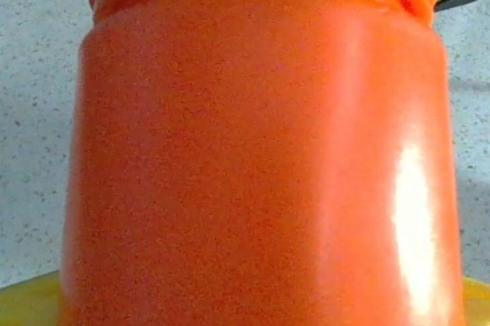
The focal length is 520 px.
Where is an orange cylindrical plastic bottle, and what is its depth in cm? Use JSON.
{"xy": [263, 254], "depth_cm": 5.0}
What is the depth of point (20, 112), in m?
0.385
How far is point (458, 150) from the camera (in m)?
0.379
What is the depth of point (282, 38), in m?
0.053
